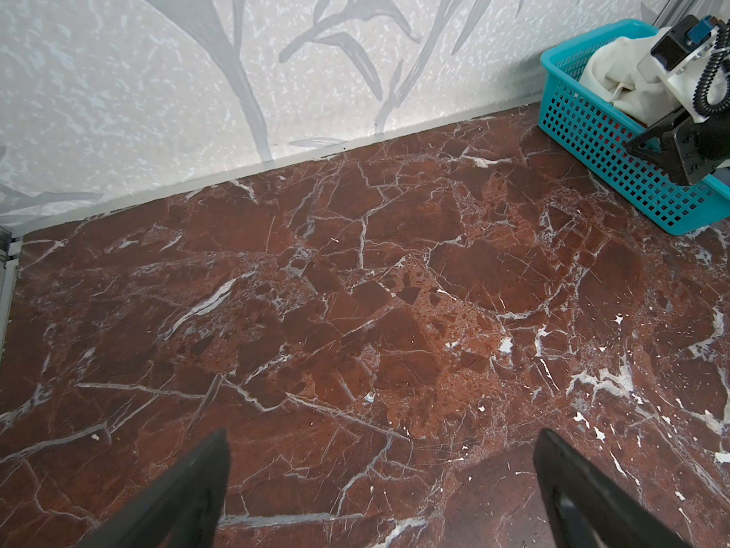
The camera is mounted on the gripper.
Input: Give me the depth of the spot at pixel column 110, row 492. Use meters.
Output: Around 0.306 m.
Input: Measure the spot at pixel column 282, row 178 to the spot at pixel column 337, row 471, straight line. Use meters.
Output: Straight line: 0.385 m.
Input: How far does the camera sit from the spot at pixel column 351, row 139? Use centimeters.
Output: Close to 55.7 cm.
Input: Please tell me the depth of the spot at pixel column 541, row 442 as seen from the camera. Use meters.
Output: Looks like 0.089 m.
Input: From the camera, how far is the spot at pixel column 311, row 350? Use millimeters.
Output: Close to 364 mm.
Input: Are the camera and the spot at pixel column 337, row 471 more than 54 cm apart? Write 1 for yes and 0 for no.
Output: 0
